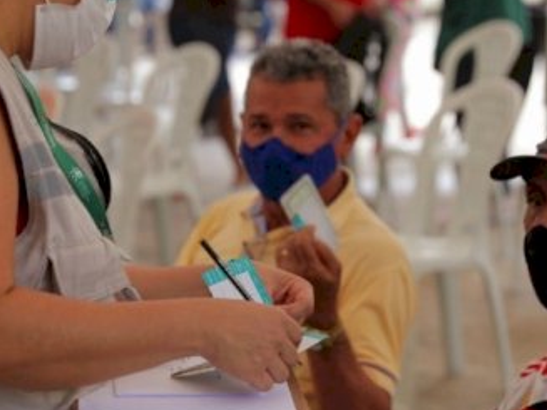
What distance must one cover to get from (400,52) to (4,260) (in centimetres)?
805

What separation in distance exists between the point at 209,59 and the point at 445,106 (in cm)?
131

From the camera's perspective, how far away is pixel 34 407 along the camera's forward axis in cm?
190

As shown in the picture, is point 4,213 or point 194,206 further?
point 194,206

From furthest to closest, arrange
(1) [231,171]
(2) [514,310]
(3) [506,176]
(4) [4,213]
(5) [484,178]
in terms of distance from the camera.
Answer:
(1) [231,171] → (2) [514,310] → (5) [484,178] → (3) [506,176] → (4) [4,213]

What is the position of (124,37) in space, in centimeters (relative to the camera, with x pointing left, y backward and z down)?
(90, -1106, -101)

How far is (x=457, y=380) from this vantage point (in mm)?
6000

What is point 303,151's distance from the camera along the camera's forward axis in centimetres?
339

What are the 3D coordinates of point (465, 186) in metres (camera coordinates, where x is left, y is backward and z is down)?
(-0.61, -5.82, -0.06)

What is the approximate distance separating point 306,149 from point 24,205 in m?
1.55

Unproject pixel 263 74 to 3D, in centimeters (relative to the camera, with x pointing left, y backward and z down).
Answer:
(2, -347, -25)

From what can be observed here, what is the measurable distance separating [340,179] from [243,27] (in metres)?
12.1

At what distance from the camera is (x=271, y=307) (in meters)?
1.94

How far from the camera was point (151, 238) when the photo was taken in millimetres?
8432

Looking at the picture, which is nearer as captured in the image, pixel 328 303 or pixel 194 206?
pixel 328 303

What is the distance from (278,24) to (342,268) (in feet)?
41.8

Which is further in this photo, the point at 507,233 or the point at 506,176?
the point at 507,233

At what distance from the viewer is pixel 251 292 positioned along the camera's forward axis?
2.14 metres

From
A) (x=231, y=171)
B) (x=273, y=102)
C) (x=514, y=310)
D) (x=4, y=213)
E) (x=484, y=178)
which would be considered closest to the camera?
(x=4, y=213)

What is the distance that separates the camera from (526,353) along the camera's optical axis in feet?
20.5

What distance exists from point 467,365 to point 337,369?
129 inches

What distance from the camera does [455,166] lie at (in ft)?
23.6

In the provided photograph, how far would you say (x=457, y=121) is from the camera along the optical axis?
8.12 metres
